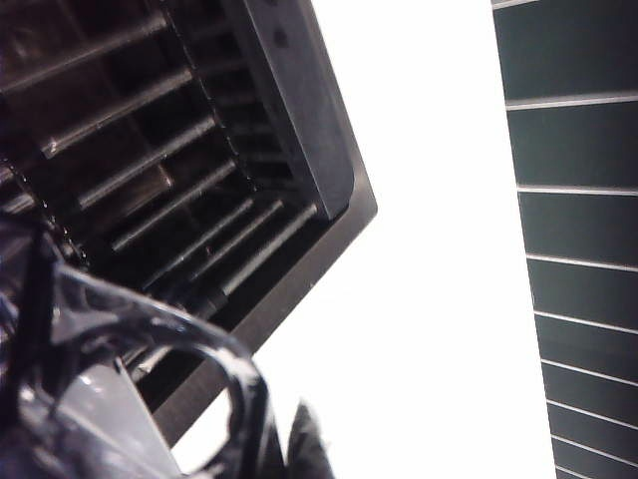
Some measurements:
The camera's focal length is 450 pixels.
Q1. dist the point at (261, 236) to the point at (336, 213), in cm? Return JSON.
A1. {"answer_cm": 5.1}

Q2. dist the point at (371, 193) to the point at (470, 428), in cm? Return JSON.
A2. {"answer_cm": 36.0}

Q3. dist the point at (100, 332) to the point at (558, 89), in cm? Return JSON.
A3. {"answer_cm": 33.7}

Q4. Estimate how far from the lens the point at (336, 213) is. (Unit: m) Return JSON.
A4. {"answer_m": 0.297}

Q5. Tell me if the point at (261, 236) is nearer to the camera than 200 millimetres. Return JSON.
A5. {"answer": false}

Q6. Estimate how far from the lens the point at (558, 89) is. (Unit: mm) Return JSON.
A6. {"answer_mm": 331}

